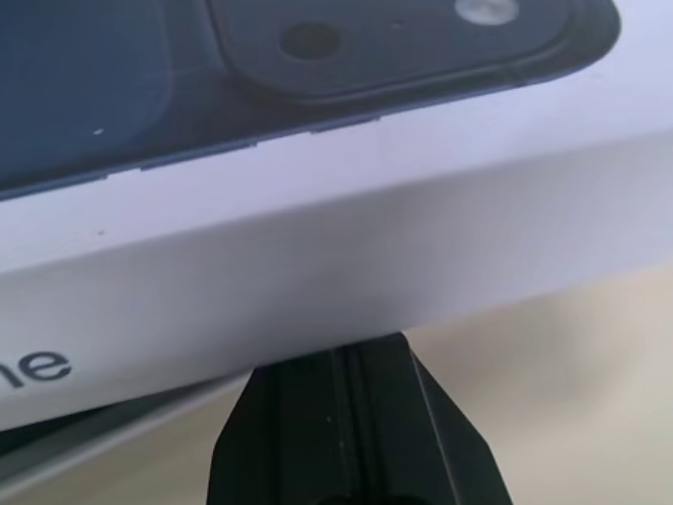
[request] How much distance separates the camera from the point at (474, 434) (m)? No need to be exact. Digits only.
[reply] 0.07
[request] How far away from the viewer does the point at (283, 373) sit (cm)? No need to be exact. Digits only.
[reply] 7
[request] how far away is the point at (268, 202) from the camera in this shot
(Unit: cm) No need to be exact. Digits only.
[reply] 6
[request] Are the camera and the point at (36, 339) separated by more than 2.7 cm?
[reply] yes
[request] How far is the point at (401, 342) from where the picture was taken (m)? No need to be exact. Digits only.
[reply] 0.08
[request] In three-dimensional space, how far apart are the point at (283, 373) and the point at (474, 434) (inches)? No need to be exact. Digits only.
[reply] 1
